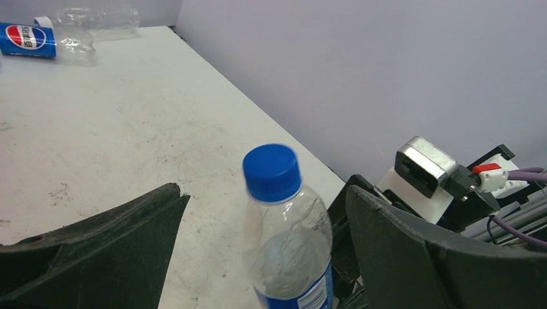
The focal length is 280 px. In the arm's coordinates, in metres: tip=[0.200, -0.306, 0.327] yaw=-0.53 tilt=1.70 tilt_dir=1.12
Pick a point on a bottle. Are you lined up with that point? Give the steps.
Bottle: at (288, 228)
Spot straight below the gripper: (262, 189)
Gap right in the image: about 0.025 m
Gap up in the image: about -0.007 m
Image right, in the arm's axes = (cos(yaw), sin(yaw)) = (cos(-0.53), sin(-0.53)) = (0.863, -0.506)
Image up, in the arm's axes = (-sin(yaw), cos(yaw)) = (0.506, 0.863)
Move = gap right * image right + gap up * image up = 0.025 * (0.863, -0.506) + (-0.007) * (0.506, 0.863) = (0.018, -0.019) m
New position = tip + move = (0.200, -0.306) + (0.018, -0.019) = (0.218, -0.325) m
Distance to move = sqrt(0.018^2 + (-0.019)^2) = 0.026 m
Lined up (within 0.02 m)? 0.026 >= 0.02, so no
